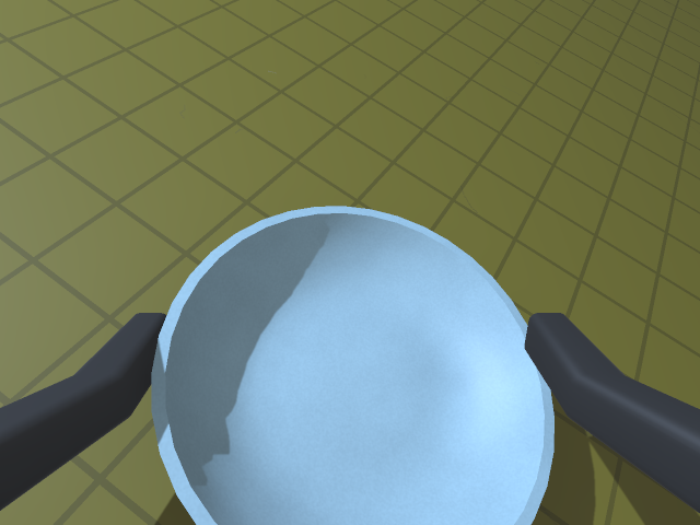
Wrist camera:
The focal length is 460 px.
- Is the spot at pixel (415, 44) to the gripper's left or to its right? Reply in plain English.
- For alignment with the spot at pixel (415, 44), the direction of travel is right.
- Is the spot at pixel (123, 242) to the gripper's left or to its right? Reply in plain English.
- For alignment with the spot at pixel (123, 242), the direction of travel is left.
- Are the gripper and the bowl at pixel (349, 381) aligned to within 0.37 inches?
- no
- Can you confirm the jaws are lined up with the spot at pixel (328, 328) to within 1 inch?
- yes
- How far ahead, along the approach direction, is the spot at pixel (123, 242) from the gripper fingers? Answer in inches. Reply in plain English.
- The approach-axis offset between the TCP and the spot at pixel (123, 242) is 1.4 inches.
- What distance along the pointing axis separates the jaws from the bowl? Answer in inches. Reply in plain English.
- The forward distance from the fingertips along the tool axis to the bowl is 0.3 inches.
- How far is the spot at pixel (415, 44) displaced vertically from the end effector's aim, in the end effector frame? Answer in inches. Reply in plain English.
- The up/down move of the end effector in its own frame that lines it up with the spot at pixel (415, 44) is 3.1 inches up.
